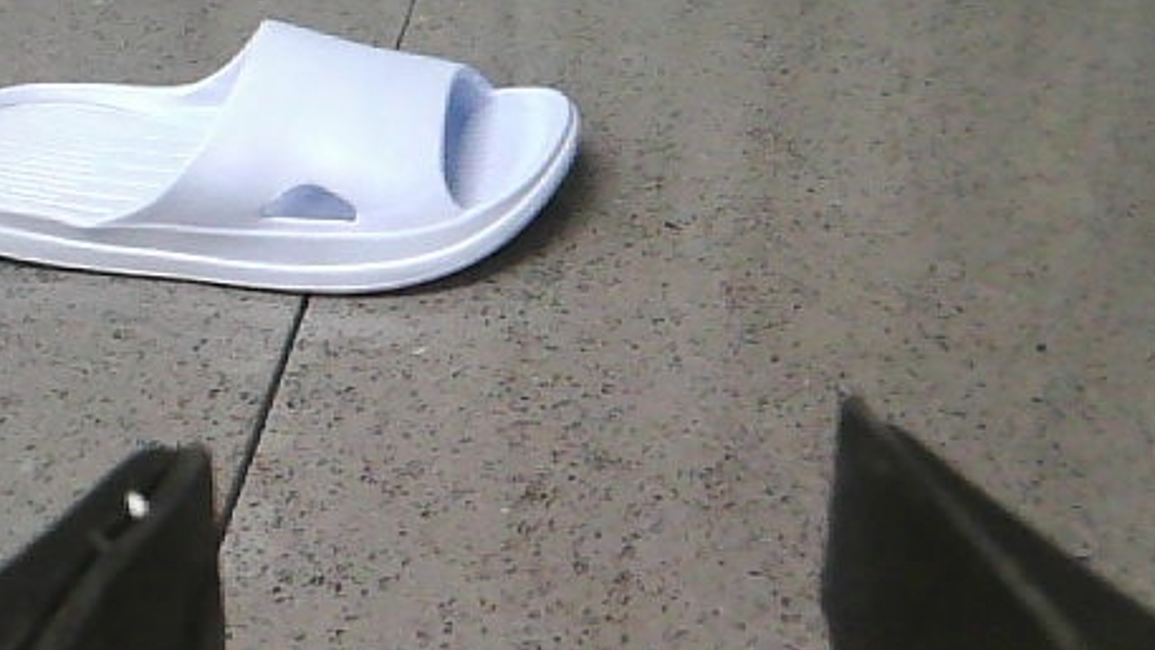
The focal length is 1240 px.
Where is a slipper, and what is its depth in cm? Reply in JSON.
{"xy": [329, 165], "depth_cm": 41.6}
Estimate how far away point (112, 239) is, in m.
0.426
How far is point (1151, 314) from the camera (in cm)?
40.2
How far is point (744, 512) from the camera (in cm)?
34.2
